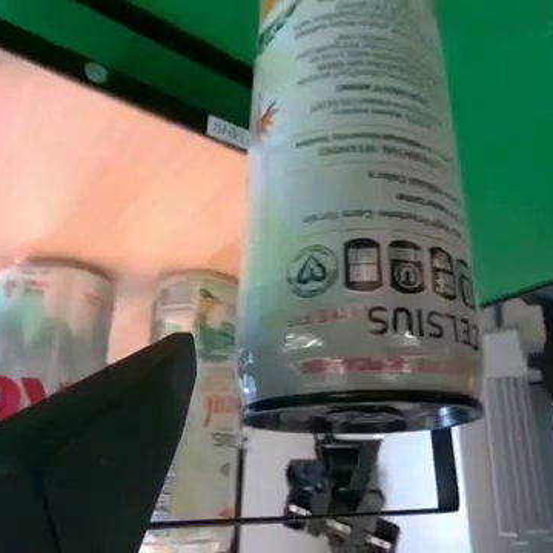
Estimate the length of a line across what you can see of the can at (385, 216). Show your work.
Real size ≈ 5.1 cm
Edge pixels: (249, 216), (464, 216)
Size in the image = 464 − 249 = 215 px
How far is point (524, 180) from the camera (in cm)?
30.6
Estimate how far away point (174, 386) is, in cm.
9.5
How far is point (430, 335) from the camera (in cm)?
9.9
